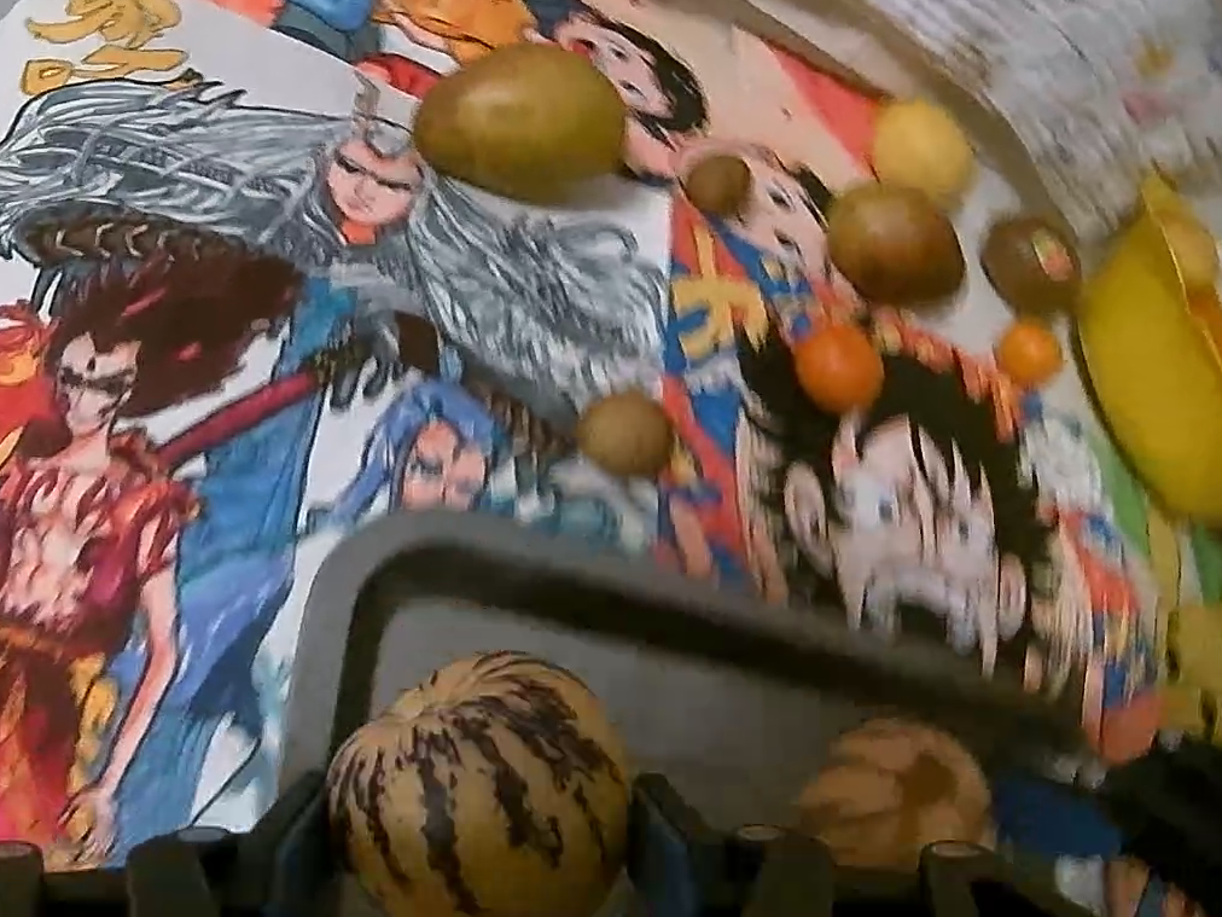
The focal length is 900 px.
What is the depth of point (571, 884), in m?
0.128
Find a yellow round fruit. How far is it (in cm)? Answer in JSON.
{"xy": [475, 807], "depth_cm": 12.7}
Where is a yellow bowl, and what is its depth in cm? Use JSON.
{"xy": [1193, 436], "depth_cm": 34.8}
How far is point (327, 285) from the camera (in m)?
0.243
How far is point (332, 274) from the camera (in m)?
0.247
